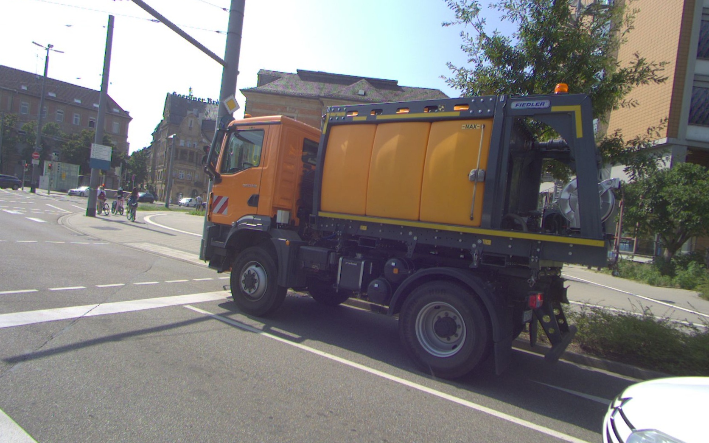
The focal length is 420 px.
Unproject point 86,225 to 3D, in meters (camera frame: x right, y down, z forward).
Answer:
(-11.40, 0.16, 17.68)

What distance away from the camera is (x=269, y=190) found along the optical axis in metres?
6.33

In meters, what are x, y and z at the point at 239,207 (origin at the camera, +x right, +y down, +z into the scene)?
(-1.84, -0.21, 6.65)

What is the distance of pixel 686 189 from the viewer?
2010 cm

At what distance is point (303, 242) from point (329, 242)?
26.3 inches

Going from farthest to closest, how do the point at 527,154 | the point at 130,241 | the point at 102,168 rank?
the point at 102,168 → the point at 130,241 → the point at 527,154

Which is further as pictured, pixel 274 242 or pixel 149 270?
pixel 149 270

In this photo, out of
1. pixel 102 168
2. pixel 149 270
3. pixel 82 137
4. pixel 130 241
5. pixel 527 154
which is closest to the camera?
pixel 527 154

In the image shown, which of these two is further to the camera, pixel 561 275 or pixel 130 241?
pixel 130 241

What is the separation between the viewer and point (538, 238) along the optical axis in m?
4.21

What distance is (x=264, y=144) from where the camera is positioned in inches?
254

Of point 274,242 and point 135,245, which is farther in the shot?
point 135,245

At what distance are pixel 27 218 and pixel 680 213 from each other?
31102 millimetres

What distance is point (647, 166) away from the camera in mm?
6366

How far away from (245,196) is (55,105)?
90.0 metres

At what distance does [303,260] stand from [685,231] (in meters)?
23.4

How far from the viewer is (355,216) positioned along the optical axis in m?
5.38

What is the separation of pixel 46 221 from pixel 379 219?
17966 millimetres

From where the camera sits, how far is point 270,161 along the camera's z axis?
20.9 feet

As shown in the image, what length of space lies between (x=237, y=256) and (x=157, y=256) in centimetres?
552

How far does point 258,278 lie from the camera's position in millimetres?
6218

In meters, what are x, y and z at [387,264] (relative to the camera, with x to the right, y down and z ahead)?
(0.45, 0.56, 5.73)

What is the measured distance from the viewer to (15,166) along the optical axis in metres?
73.2
